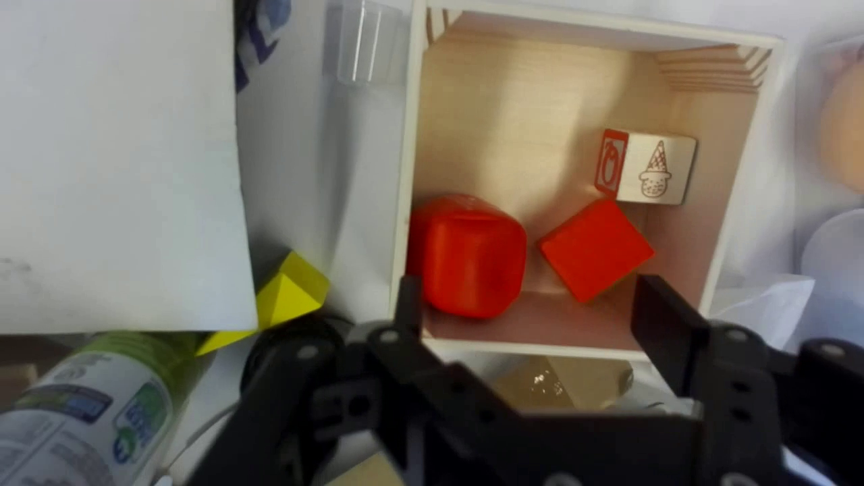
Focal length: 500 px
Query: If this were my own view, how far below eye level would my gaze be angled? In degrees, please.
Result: 73
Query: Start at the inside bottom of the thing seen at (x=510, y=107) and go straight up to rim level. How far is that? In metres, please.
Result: 0.060
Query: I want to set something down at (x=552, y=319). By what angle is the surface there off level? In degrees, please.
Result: 86
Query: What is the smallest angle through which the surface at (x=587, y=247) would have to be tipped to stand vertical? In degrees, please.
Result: 63
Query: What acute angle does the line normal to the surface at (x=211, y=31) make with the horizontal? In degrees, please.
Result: 86
